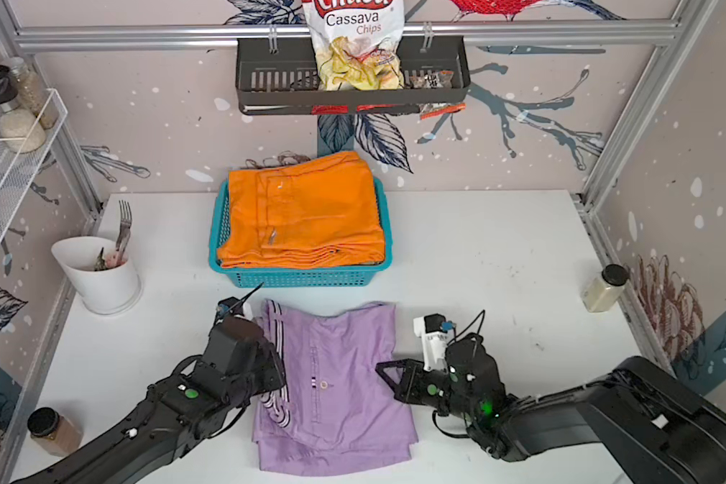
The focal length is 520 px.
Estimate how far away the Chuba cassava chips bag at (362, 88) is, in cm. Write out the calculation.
Endpoints: (321, 89), (402, 88)
True span ≈ 13.9 cm
Apparent span = sqrt((402 - 321)^2 + (89 - 88)^2) = 81 px
Depth = focal length * true span / apparent span = 520 * 13.9 / 81 = 89.2 cm
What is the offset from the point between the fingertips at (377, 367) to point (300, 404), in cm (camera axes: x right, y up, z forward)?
-13.4, -5.0, -4.9
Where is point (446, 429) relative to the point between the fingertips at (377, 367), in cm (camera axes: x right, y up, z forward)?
9.1, -6.9, -11.1
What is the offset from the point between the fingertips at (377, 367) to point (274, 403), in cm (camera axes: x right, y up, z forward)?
-17.2, -3.2, -10.5
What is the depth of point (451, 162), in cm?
123.1
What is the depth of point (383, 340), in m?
0.927
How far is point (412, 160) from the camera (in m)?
1.218
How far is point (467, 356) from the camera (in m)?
0.735
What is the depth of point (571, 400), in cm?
57.0
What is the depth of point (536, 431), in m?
0.634
